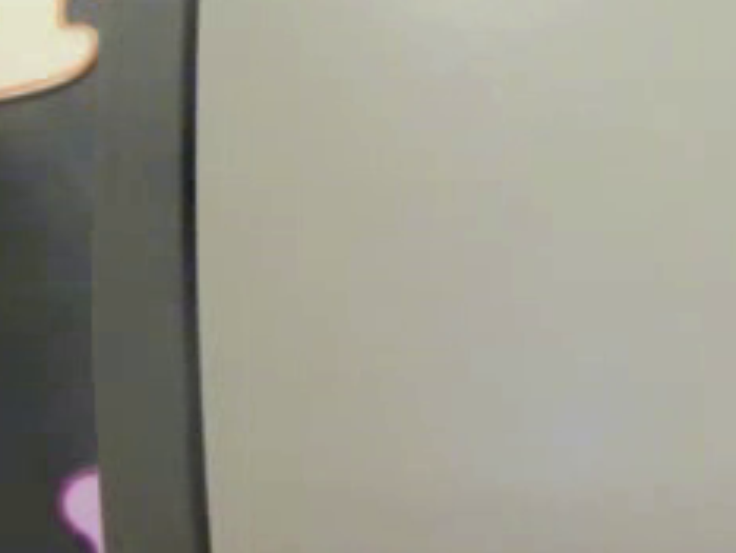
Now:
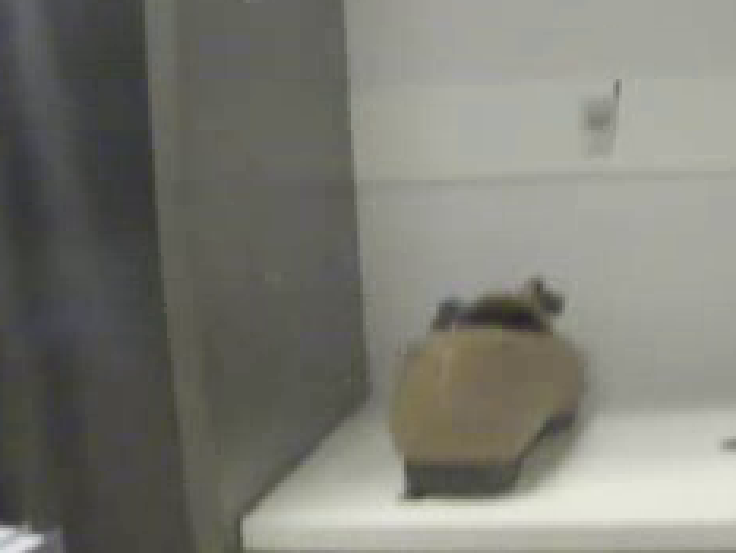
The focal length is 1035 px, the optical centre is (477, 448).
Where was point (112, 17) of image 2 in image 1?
out of view
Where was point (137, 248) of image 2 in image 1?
out of view
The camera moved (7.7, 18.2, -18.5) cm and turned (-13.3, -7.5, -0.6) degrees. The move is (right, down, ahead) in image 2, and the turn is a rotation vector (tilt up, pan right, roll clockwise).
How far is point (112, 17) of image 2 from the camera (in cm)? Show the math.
Same point in image 1: out of view, so can't triangulate
Depth ≈ 81.5 cm
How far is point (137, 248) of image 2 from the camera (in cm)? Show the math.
Same point in image 1: out of view, so can't triangulate
Depth ≈ 84.7 cm
